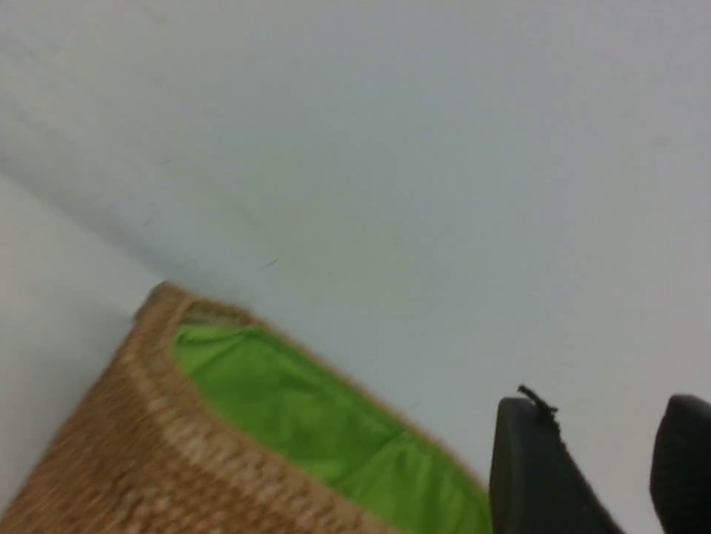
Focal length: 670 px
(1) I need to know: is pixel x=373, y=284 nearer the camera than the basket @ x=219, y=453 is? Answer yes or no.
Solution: no
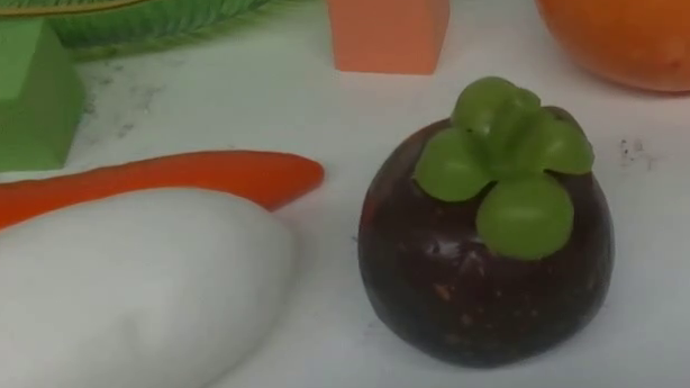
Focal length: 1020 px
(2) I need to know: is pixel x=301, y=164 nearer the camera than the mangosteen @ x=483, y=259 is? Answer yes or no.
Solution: no
